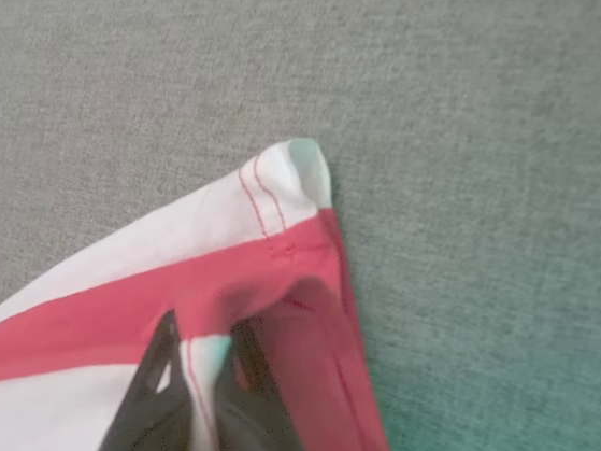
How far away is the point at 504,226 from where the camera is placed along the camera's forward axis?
0.11 metres

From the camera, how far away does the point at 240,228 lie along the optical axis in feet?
0.42

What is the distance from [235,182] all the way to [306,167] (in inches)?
0.71

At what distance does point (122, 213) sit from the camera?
156 mm

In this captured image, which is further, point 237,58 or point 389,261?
point 237,58

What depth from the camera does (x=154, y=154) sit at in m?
0.15

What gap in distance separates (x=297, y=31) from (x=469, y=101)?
0.05 meters

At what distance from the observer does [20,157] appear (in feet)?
0.60

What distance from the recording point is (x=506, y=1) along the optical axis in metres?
0.12

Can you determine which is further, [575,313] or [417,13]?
[417,13]

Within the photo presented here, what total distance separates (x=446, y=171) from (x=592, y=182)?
2.5 centimetres

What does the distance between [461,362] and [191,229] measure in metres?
0.07

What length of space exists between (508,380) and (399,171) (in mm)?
47

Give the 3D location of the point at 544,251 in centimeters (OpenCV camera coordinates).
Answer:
(4.4, 0.5, 10.7)

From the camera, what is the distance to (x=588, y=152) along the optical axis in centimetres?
10.8

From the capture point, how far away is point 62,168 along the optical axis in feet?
0.56

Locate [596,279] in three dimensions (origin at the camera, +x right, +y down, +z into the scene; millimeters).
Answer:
(51, 10, 103)

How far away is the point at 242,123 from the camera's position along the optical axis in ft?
0.47

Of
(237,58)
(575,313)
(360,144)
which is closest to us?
(575,313)

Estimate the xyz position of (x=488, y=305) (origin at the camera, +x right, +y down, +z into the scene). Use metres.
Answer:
(0.036, 0.016, 0.109)

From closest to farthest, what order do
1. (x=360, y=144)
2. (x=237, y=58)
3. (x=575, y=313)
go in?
(x=575, y=313), (x=360, y=144), (x=237, y=58)

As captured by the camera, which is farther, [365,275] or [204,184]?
[204,184]
